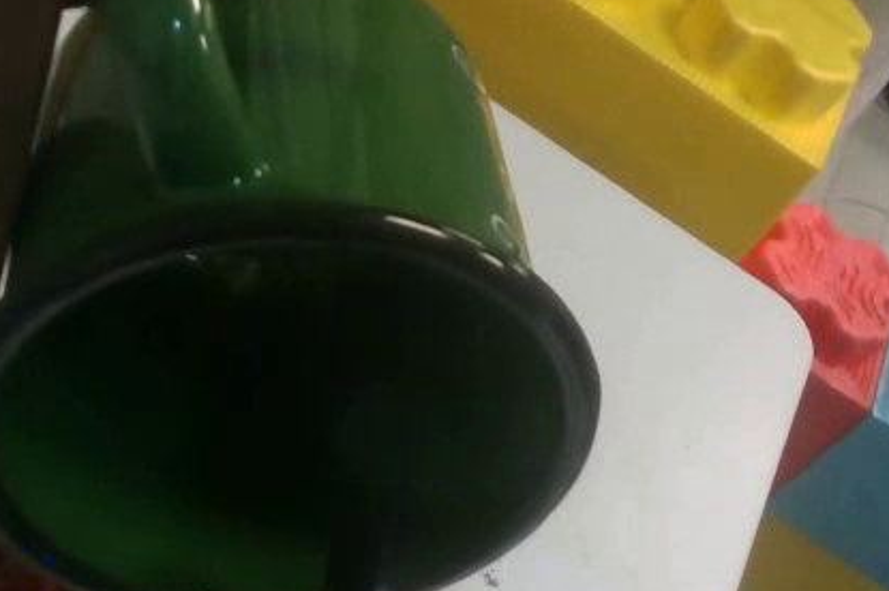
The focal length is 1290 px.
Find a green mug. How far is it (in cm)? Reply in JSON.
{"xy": [273, 324], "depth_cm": 23.2}
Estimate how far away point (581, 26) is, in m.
0.852
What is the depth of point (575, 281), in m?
0.546
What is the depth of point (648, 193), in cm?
92.0
